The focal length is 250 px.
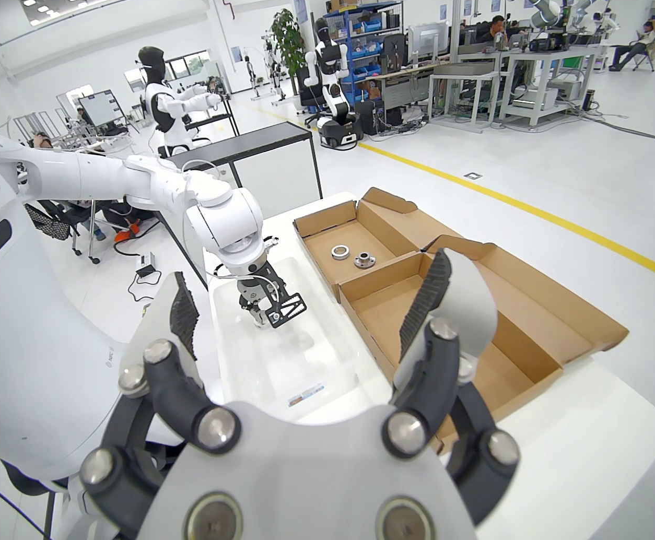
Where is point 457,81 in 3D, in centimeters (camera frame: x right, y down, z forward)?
(204.7, -296.6, 372.1)

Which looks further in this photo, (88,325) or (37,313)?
(88,325)

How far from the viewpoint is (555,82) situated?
3.300 meters

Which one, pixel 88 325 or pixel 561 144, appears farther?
pixel 561 144

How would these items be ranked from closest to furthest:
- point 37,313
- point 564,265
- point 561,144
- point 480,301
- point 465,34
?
point 480,301, point 37,313, point 564,265, point 561,144, point 465,34

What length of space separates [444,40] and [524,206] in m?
3.566

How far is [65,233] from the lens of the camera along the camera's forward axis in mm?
1930

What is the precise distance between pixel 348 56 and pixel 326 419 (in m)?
5.158

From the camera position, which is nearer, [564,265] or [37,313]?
[37,313]

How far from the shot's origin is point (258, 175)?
41.76 inches

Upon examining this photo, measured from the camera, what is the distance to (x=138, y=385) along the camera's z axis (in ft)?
0.230

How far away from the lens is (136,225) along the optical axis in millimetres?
2504

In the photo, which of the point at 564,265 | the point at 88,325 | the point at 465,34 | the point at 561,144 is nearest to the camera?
the point at 88,325

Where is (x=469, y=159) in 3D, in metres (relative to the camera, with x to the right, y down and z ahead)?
(1.585, -1.244, 2.752)

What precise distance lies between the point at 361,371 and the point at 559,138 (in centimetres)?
388.8

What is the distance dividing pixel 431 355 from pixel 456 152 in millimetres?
3501

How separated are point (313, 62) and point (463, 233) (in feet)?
10.485

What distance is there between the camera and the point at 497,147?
9.374 ft

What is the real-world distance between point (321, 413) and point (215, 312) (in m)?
0.355

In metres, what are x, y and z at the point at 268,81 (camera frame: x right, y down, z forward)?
(-1.324, -4.134, 5.126)

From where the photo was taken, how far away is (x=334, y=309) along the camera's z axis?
0.577 metres

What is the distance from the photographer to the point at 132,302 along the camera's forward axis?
172.6 cm

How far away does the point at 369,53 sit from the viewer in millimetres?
3955
